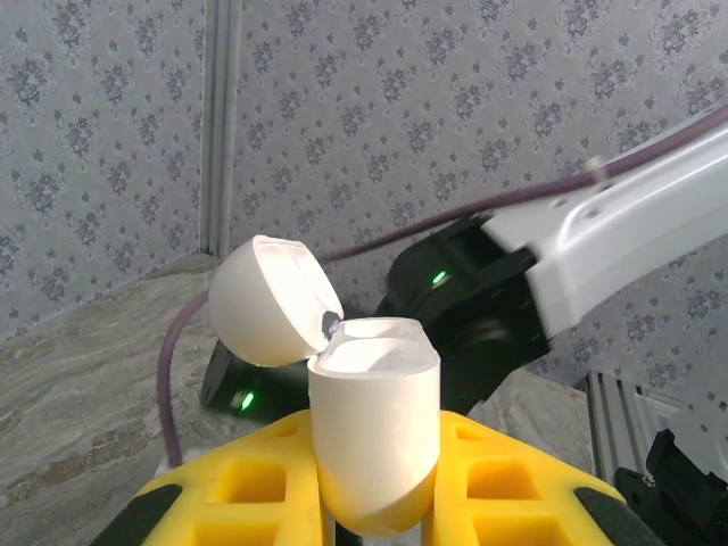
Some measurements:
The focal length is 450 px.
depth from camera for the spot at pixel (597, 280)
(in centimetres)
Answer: 22.3 cm
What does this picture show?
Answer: It shows a small white case with an open lid held between yellow gripper fingers, with a white and black robot arm behind it.
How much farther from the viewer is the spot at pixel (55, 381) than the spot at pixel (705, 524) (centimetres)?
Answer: 12.8 cm
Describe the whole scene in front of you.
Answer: Yellow gripper fingers hold a small white case with its rounded lid flipped open. Behind it is a white and black robot arm with green lights and a purplish cable running along it. The surface below has a grey-brown marbled look, and the walls have a grey floral pattern.
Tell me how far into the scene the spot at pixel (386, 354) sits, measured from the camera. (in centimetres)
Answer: 7.0 cm
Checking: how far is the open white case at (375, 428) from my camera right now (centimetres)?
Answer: 6.3 cm
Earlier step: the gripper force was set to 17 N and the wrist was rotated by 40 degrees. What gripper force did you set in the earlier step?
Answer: 17 N
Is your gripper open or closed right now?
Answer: It is closed around an object.
